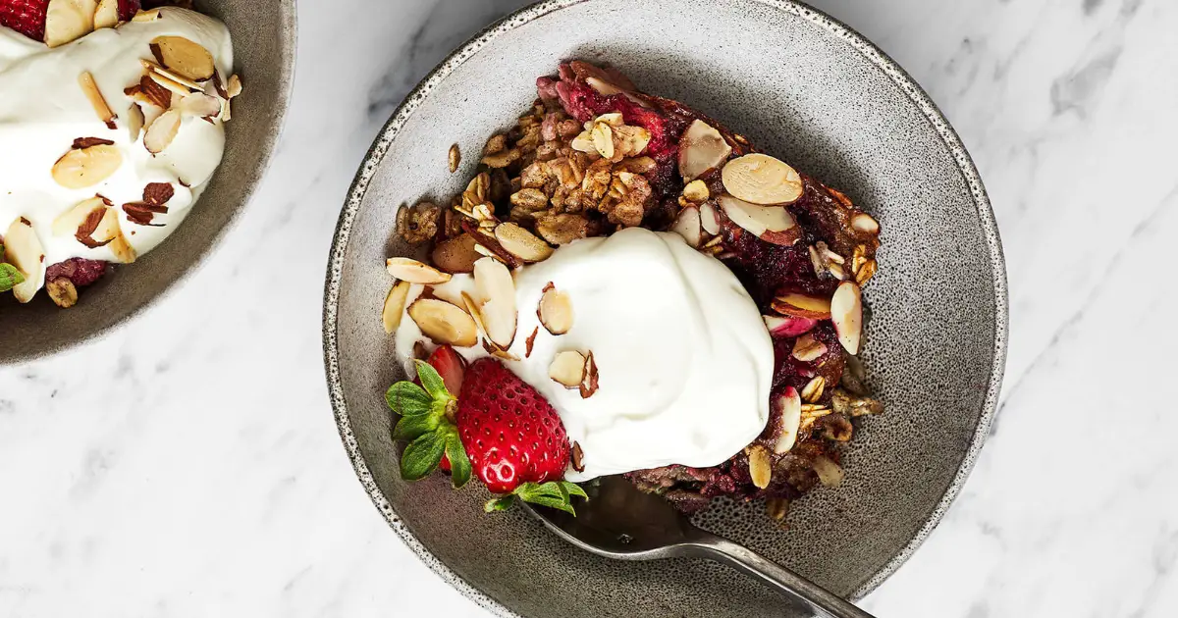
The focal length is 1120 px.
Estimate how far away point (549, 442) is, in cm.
25.0
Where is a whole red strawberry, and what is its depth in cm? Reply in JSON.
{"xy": [483, 431], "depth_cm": 24.5}
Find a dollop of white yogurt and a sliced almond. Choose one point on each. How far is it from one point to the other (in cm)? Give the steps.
Dollop of white yogurt: at (640, 351), depth ≈ 25.0 cm
Sliced almond: at (496, 300), depth ≈ 25.6 cm
Offset in the image plane ≈ 3.5 cm
Depth offset = 25.6 - 25.0 = 0.6 cm
Straight-line distance = sqrt(offset in the image plane^2 + depth offset^2) = sqrt(3.5^2 + 0.6^2) = 3.6 cm
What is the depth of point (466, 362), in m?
0.263
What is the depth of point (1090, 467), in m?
0.318
